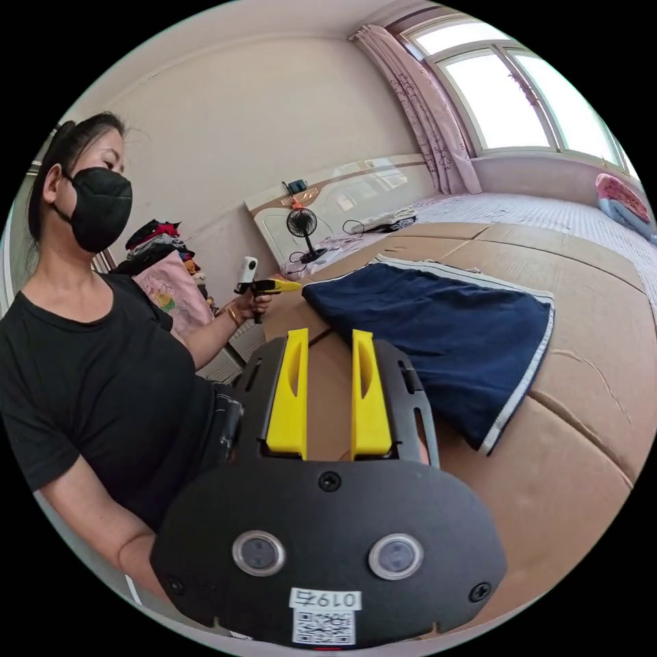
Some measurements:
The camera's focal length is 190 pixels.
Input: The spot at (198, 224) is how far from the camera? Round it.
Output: 166cm
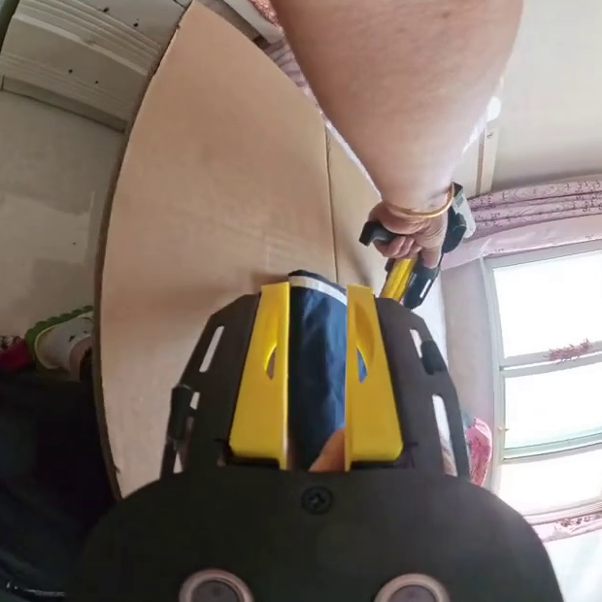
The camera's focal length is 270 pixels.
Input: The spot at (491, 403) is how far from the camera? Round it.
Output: 282cm
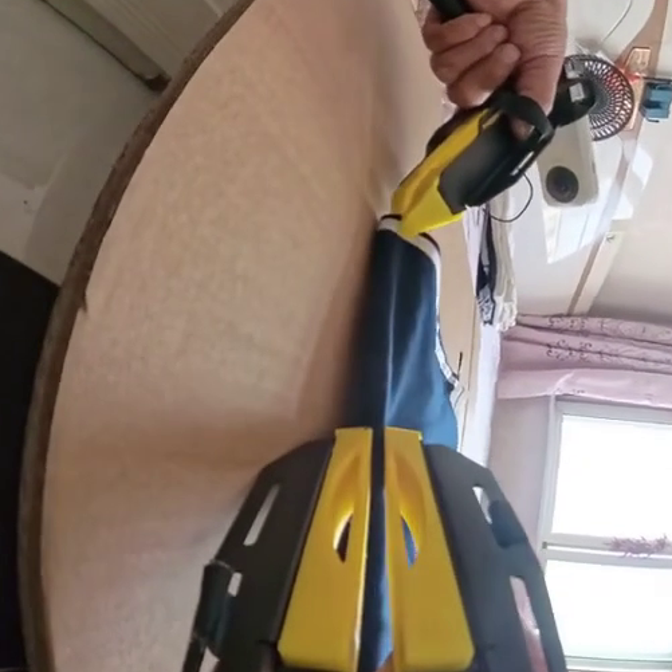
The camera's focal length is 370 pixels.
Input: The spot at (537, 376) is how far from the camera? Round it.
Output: 314cm
